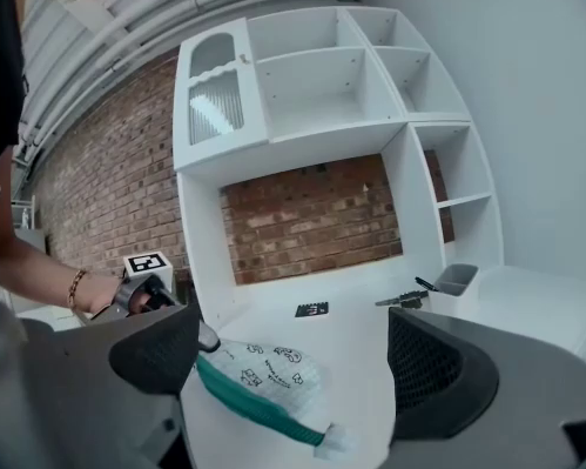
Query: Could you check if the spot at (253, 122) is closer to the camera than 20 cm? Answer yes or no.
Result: No.
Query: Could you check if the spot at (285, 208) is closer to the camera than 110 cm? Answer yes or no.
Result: Yes.
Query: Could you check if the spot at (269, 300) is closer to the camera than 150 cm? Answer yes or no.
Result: Yes.
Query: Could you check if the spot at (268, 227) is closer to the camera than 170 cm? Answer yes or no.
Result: Yes.
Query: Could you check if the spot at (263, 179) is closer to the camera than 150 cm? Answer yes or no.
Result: Yes.
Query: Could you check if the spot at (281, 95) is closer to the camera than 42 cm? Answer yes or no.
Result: No.
